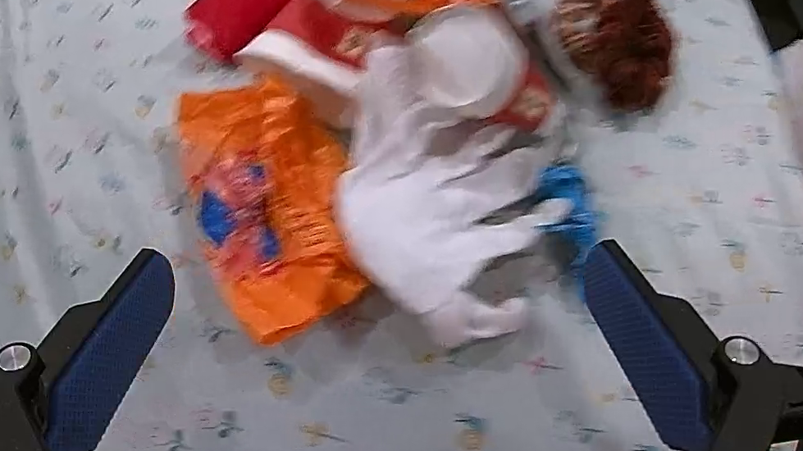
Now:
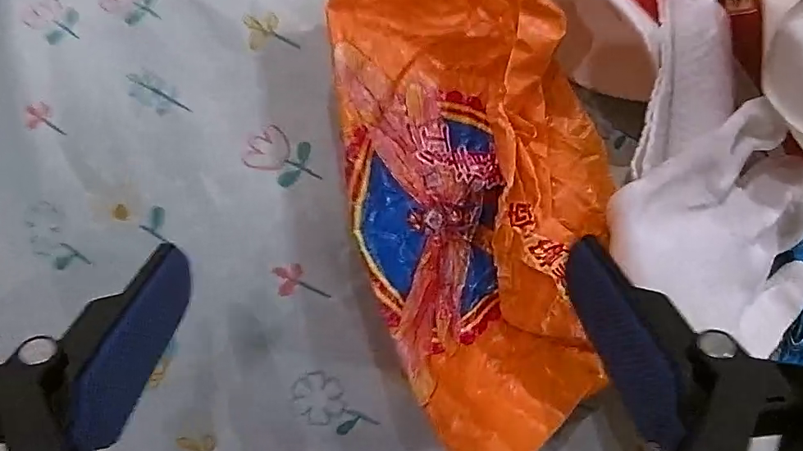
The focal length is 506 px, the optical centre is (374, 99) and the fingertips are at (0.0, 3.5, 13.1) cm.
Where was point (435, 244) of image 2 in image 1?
[242, 227]
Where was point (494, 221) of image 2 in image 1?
[268, 209]
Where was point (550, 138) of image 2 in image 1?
[308, 159]
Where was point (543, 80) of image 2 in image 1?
[297, 129]
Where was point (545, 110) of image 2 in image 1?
[304, 145]
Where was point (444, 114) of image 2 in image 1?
[246, 163]
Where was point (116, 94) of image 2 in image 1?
[94, 188]
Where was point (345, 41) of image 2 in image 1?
[185, 137]
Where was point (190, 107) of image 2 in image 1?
[129, 186]
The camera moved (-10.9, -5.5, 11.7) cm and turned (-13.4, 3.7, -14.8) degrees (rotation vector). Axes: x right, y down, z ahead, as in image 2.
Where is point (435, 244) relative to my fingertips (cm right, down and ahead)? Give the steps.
Match in image 1: (242, 227)
Lens distortion: small
Without the rotation = (242, 227) rotated by (13.4, -3.7, 14.8) degrees = (197, 67)
Shift in x = 197 - 435 = -238 px
Pixels from centre = 197 - 374 = -177 px
Depth = (focal length * move right - pixels from centre * move ahead) / shift = (506 * (-10.9) - (-177) * 11.7) / (-238) = (-5515.4 - (-2070.9)) / (-238) = -3444.5 / (-238) = 14.5 cm
Right of the camera ~ 1.8 cm
Down from the camera ~ 4.3 cm
From the fingertips = (right, down, depth) - fingertips = (1.8, 4.3, 14.5) - (0.0, 3.5, 13.1) = (1.8, 0.8, 1.4) cm
Would the fingertips close on that exact spot? maybe
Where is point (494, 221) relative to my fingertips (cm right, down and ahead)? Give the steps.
Match in image 1: (268, 209)
Lens distortion: small
Without the rotation = (268, 209) rotated by (13.4, -3.7, 14.8) degrees = (226, 56)
Shift in x = 226 - 494 = -268 px
Pixels from centre = 226 - 374 = -148 px
Depth = (focal length * move right - pixels from centre * move ahead) / shift = (506 * (-10.9) - (-148) * 11.7) / (-268) = (-5515.4 - (-1731.6)) / (-268) = -3783.8 / (-268) = 14.1 cm
Right of the camera ~ 3.5 cm
Down from the camera ~ 3.5 cm
From the fingertips = (right, down, depth) - fingertips = (3.5, 3.5, 14.1) - (0.0, 3.5, 13.1) = (3.5, 0.0, 1.0) cm
Would the fingertips close on that exact spot? maybe
